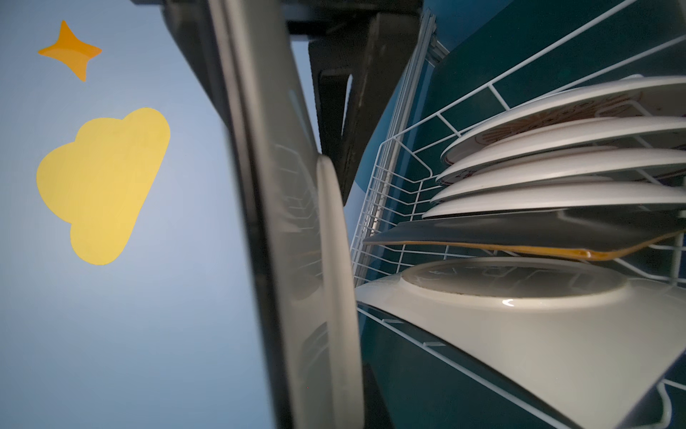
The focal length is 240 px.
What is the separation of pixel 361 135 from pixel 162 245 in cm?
43.9

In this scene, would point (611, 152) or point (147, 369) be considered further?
point (147, 369)

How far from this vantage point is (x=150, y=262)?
40.0 cm

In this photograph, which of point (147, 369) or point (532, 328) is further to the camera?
point (147, 369)

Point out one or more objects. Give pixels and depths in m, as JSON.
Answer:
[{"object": "black plate", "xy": [520, 235], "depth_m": 0.141}]

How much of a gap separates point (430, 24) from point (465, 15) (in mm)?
75

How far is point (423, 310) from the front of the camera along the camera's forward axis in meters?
0.177

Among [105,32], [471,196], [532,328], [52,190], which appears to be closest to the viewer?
[532,328]

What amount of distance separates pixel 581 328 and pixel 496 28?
0.618m

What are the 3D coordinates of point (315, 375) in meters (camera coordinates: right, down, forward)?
(-0.006, 0.035, 0.066)

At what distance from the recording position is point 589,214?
5.55 inches

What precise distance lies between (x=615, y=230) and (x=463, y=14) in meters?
0.655

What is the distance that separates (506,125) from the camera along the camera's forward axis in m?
0.191

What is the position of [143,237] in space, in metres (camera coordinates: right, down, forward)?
(-0.321, -0.003, 0.396)

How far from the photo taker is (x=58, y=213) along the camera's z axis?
35.3 centimetres

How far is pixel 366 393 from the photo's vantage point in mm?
73

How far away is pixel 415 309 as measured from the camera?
18.3 cm

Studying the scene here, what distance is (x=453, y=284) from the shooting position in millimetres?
186
